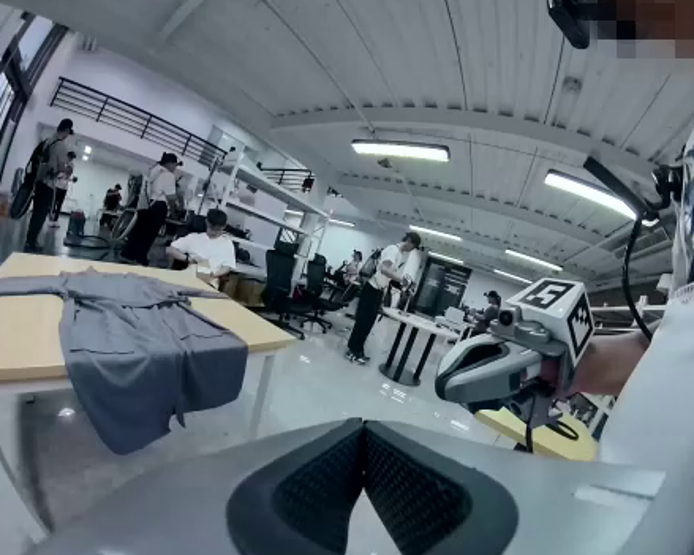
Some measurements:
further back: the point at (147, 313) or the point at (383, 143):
the point at (383, 143)
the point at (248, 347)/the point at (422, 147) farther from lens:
the point at (422, 147)
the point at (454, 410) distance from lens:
224 cm
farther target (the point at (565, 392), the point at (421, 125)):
the point at (421, 125)
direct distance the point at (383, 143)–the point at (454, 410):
309 cm
